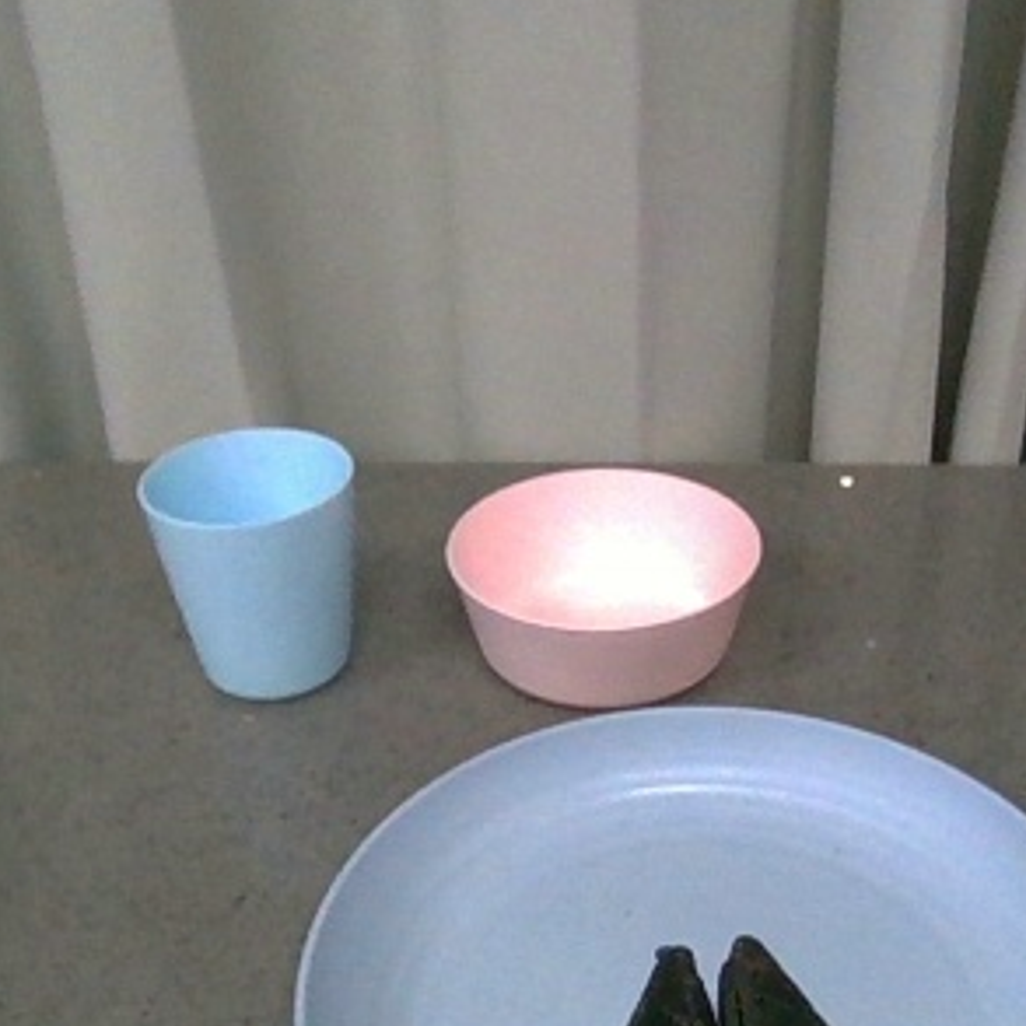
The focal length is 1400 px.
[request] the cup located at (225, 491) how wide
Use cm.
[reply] 6.5 centimeters
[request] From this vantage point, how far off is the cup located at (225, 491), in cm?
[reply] 52.2 centimeters
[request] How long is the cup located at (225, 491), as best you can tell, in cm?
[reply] 10.0 centimeters
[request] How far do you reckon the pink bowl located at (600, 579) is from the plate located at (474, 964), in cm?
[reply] 21.5 centimeters
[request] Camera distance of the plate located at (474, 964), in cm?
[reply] 39.8 centimeters
